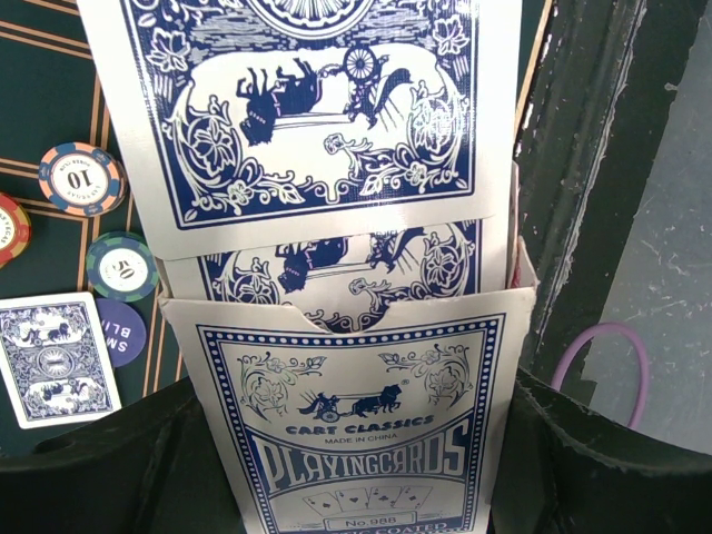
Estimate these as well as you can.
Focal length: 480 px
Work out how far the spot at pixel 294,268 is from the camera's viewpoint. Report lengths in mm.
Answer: Its depth is about 85 millimetres.
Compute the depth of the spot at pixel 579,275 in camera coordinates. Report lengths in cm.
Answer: Roughly 35.5 centimetres from the viewpoint.
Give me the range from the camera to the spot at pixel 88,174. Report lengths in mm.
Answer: Somewhere near 275 millimetres.
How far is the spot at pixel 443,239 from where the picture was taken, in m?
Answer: The spot at pixel 443,239 sits about 0.087 metres away.
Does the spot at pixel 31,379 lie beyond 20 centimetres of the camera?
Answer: Yes
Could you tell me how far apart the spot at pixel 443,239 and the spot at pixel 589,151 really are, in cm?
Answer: Approximately 30.0 centimetres.
